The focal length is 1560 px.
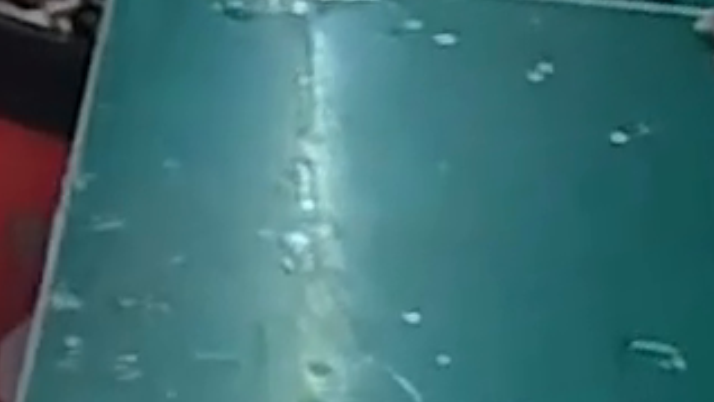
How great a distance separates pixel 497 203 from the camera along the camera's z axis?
0.610m

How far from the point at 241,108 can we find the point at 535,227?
130 mm

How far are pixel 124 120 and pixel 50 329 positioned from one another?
11.9 centimetres

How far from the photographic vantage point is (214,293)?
54.2 cm

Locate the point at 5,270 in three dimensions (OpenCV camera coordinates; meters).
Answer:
(-0.257, 0.051, 1.168)

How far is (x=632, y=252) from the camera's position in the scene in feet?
1.928

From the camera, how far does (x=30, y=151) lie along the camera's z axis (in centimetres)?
110.9

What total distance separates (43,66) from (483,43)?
448 millimetres

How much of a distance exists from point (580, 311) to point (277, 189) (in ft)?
0.413

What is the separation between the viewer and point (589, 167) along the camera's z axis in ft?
2.082

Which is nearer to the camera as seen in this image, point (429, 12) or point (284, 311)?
point (284, 311)

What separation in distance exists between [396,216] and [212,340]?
10.4 cm

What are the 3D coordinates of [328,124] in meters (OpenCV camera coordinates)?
(-0.011, -0.031, 0.637)

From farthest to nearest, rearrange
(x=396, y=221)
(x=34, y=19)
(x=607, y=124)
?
(x=34, y=19) > (x=607, y=124) > (x=396, y=221)

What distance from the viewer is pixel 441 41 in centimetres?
70.0

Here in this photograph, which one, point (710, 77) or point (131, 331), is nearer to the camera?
point (131, 331)

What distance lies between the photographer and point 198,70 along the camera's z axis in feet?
2.159

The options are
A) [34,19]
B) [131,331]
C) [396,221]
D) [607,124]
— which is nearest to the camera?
[131,331]

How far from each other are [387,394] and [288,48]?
0.708 ft

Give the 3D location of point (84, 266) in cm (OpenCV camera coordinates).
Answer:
(-9.3, 2.2, 54.1)

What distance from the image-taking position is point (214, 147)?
61.3 centimetres

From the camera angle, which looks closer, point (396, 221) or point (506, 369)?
point (506, 369)

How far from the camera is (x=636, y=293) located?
567mm
